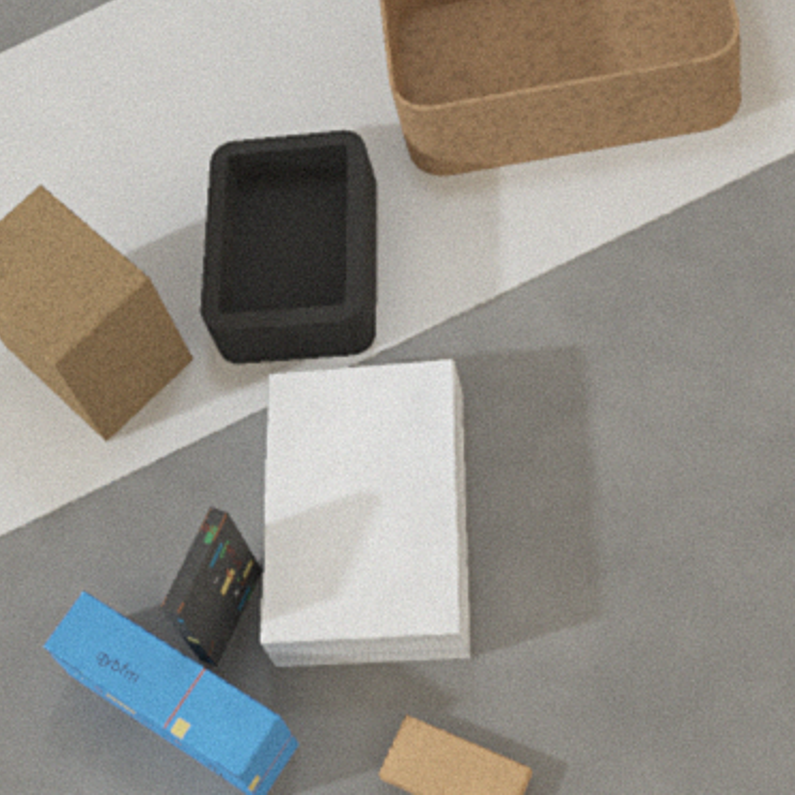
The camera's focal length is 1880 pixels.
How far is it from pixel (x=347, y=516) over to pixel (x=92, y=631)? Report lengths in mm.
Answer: 121
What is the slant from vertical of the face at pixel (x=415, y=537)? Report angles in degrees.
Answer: 90
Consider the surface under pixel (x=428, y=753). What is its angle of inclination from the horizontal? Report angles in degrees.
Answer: 0
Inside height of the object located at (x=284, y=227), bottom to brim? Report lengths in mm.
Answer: 26
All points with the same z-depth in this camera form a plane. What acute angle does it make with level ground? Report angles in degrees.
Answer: 28
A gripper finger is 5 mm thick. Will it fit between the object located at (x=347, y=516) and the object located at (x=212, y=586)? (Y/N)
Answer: Y
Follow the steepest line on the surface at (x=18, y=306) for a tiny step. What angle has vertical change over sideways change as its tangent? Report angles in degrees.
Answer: 0
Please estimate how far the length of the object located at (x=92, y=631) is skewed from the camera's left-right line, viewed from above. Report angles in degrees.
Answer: 33
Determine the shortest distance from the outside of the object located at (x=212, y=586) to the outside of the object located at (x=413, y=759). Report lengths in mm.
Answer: 89
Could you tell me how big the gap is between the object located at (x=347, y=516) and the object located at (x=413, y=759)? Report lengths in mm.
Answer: 26
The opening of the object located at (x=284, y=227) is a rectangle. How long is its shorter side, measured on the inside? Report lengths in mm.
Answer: 62
